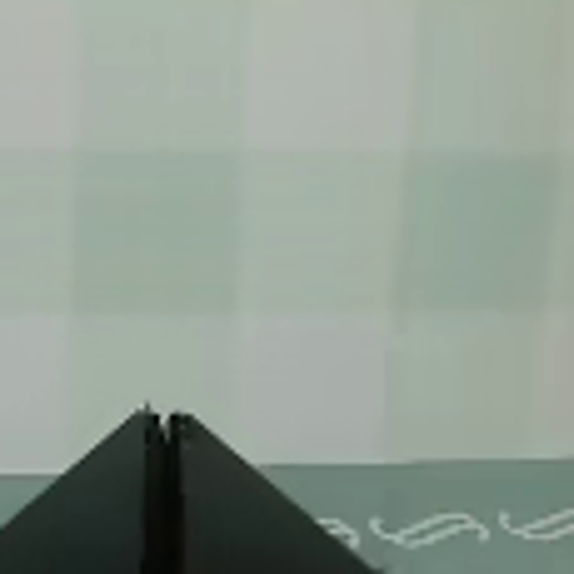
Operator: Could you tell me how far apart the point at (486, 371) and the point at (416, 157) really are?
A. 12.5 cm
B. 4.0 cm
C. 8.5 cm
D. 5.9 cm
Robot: D
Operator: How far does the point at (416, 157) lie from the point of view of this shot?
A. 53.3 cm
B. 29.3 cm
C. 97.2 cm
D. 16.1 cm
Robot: B
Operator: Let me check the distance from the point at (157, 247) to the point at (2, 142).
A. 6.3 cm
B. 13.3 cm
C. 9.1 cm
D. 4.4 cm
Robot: D
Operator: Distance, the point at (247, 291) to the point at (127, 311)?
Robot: 2.9 cm
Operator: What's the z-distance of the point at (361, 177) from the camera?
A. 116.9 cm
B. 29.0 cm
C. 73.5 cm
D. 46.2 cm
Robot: B
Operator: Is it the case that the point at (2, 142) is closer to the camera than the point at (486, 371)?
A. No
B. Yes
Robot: B
